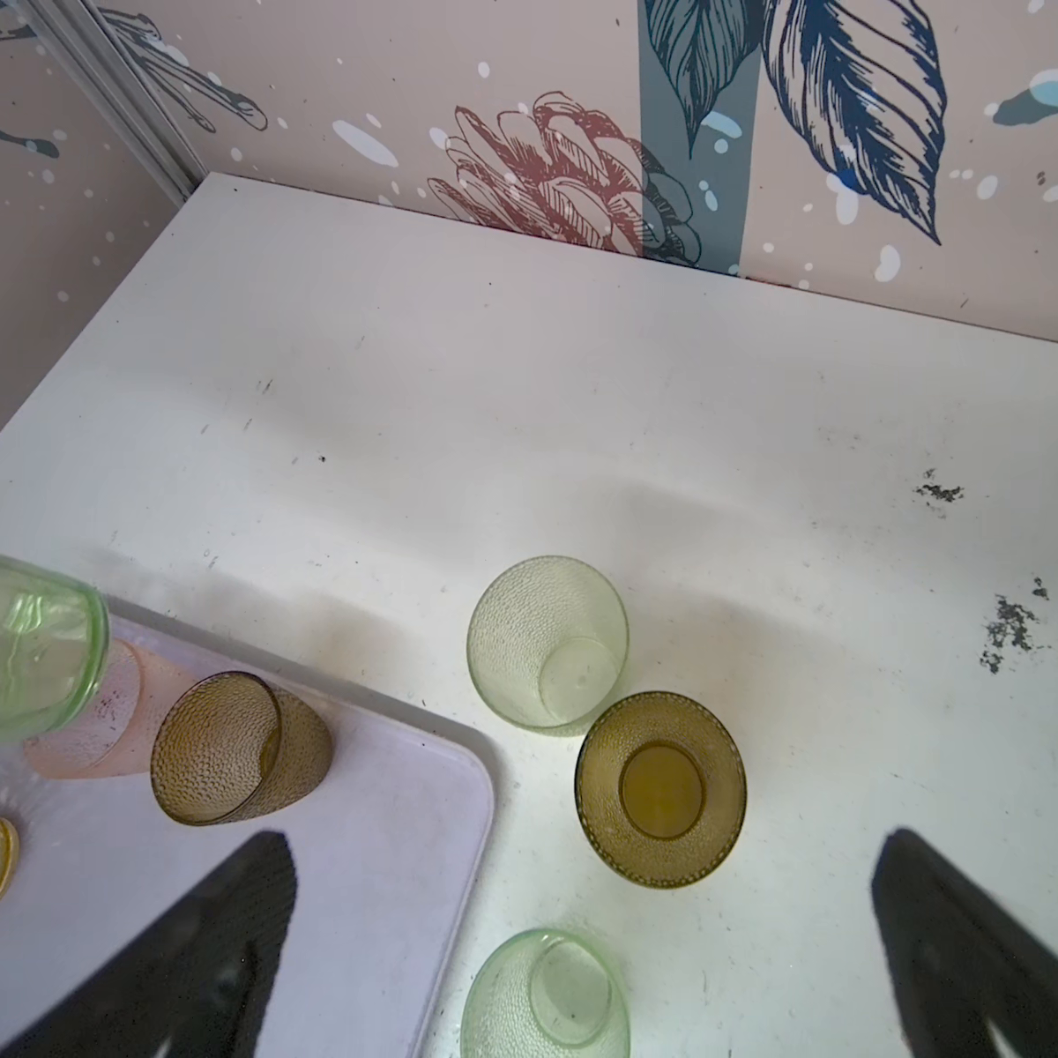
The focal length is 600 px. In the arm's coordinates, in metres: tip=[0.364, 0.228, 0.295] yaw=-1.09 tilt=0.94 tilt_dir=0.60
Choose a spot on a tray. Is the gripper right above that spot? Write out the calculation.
Tray: pixel (384, 831)
Spot straight below the gripper: (655, 844)
Offset right in the picture ≈ -0.165 m
Offset up in the picture ≈ 0.008 m
Picture right, in the arm's axes = (cos(yaw), sin(yaw)) = (cos(-1.09), sin(-1.09)) = (0.462, -0.887)
Picture up, in the arm's axes = (-sin(yaw), cos(yaw)) = (0.887, 0.462)
Move = offset right × picture right + offset up × picture up = -0.165 × (0.462, -0.887) + 0.008 × (0.887, 0.462) = (-0.069, 0.150) m
Goal = tip + move = (0.364, 0.228) + (-0.069, 0.150) = (0.295, 0.378) m
Length of the move = √((-0.069)² + 0.150²) = 0.165 m
Lined up (within 0.02 m)? 0.165 ≥ 0.02, so no
